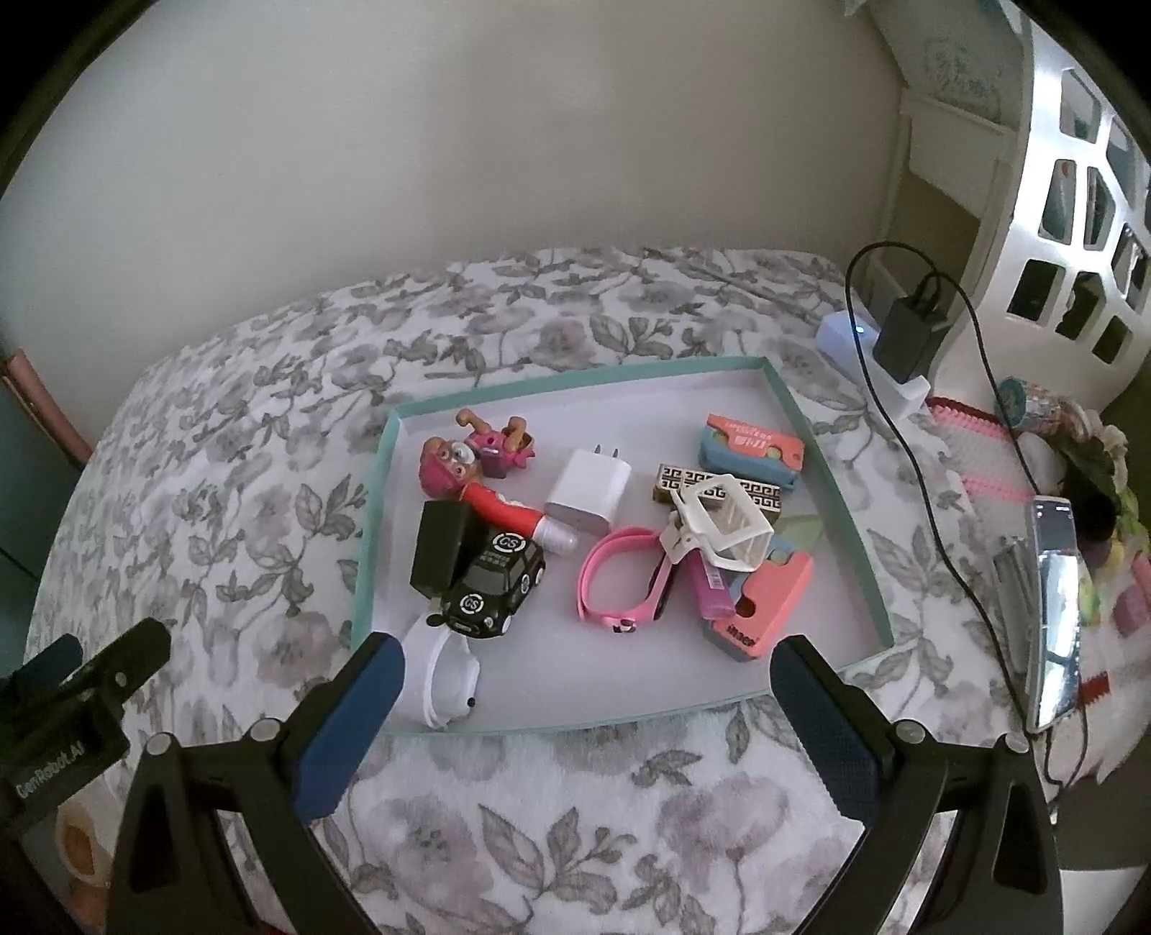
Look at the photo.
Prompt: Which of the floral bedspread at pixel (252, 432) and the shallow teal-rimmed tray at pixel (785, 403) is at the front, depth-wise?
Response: The shallow teal-rimmed tray

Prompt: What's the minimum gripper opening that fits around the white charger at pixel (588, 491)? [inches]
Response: Roughly 1.5 in

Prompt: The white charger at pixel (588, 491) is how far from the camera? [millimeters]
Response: Roughly 255 mm

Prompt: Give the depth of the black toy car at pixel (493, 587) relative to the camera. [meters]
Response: Roughly 0.213 m

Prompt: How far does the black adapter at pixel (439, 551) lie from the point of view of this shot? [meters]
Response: Roughly 0.229 m

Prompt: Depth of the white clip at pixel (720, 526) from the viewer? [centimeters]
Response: Roughly 23.1 cm

